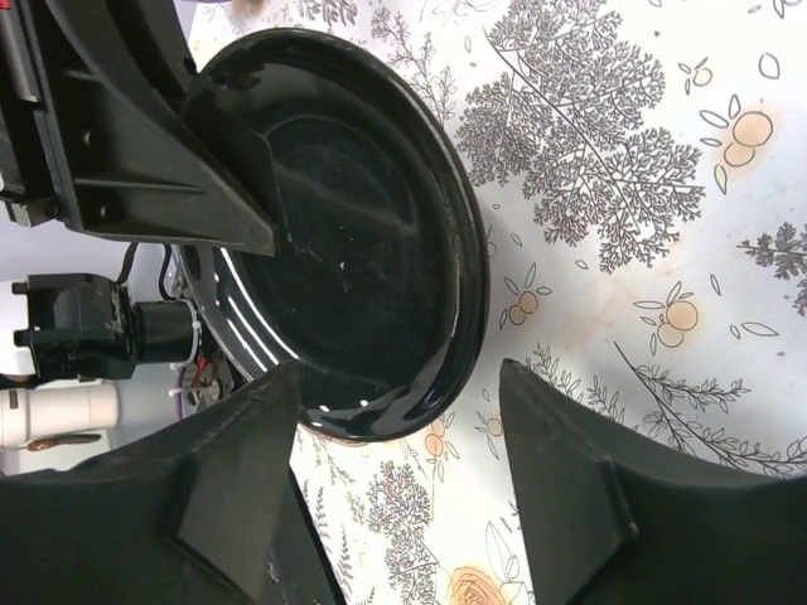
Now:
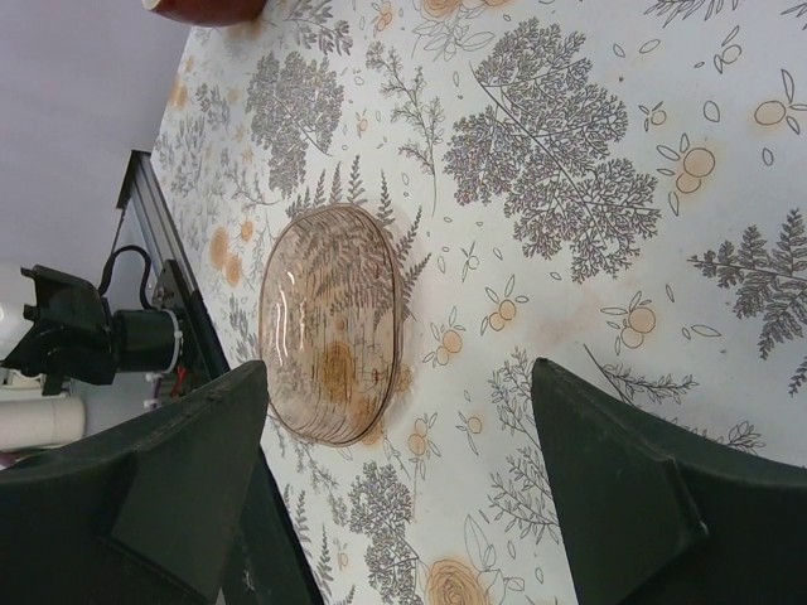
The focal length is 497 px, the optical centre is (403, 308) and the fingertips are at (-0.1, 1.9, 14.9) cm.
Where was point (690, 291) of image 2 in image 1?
[740, 283]
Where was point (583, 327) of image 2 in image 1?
[613, 322]
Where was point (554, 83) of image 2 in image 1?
[577, 43]
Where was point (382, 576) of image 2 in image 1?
[402, 579]
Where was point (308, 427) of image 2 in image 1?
[324, 422]
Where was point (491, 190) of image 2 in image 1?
[508, 169]
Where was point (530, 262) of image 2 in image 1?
[552, 249]
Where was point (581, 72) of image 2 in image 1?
[610, 28]
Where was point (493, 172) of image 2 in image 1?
[510, 148]
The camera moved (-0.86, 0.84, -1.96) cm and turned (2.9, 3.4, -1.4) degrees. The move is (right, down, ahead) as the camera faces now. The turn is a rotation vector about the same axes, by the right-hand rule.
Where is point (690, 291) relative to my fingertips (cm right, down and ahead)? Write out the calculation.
Match in image 1: (740, 283)
Lens distortion: small
Without the rotation = (740, 283) rotated by (-2.9, -3.4, 1.4) degrees = (698, 316)
Disparity in y = 316 − 291 = 25 px
Pixels from centre = 316 − 308 = 8 px
Depth = (focal length × move down − pixels from centre × move ahead) / disparity = (497 × 0.84 − 8 × (-1.96)) / 25 = (417.48 − (-15.68)) / 25 = 433.16 / 25 = 17.3 cm
Right of the camera = (x − centre x) × depth / focal length = (690 − 403) × 17.3 / 497 = 10.0 cm
Down from the camera = (y − centre y) × depth / focal length = (291 − 308) × 17.3 / 497 = -0.6 cm
Offset = (right, down, depth) − fingertips = (10.0, -0.6, 17.3) − (-0.1, 1.9, 14.9) = (10.1, -2.5, 2.4) cm
Between the fingers? no
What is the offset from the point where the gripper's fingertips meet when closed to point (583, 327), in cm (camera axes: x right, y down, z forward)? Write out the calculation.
Match in image 1: (613, 322)
Lens distortion: small
Without the rotation = (613, 322) rotated by (-2.9, -3.4, 1.4) degrees = (579, 351)
Disparity in y = 351 − 327 = 24 px
Pixels from centre = 351 − 308 = 43 px
Depth = (focal length × move down − pixels from centre × move ahead) / disparity = (497 × 0.84 − 43 × (-1.96)) / 24 = (417.48 − (-84.28)) / 24 = 501.76 / 24 = 20.9 cm
Right of the camera = (x − centre x) × depth / focal length = (583 − 403) × 20.9 / 497 = 7.6 cm
Down from the camera = (y − centre y) × depth / focal length = (327 − 308) × 20.9 / 497 = 0.8 cm
Offset = (right, down, depth) − fingertips = (7.6, 0.8, 20.9) − (-0.1, 1.9, 14.9) = (7.7, -1.1, 6.0) cm
Between the fingers? no
